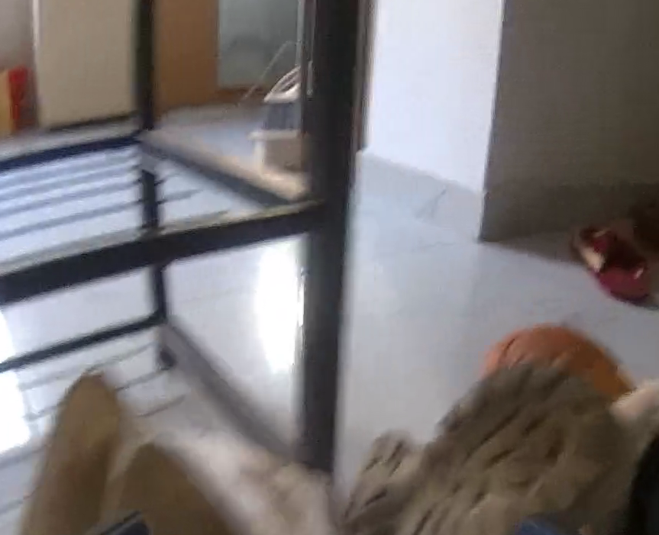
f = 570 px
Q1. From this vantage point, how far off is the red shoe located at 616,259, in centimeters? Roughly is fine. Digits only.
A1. 96

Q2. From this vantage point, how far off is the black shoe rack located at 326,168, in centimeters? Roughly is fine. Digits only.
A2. 30

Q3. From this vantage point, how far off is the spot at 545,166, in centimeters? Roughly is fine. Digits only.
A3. 112

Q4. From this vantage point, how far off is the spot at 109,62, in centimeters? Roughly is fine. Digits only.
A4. 236

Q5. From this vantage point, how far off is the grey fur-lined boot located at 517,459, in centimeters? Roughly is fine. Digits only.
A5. 24

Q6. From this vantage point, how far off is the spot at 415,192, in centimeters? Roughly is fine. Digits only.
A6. 119

